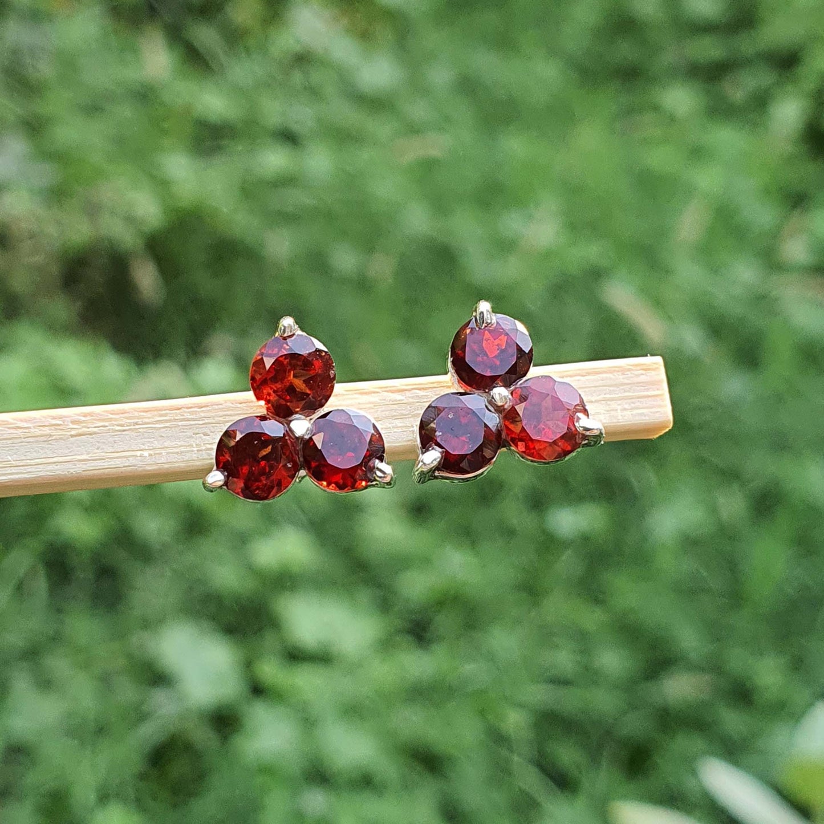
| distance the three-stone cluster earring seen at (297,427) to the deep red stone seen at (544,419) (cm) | 2.1 |
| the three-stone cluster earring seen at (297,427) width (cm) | 1.4 |
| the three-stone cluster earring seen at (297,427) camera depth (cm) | 11.6 |
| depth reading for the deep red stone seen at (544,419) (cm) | 11.5 |
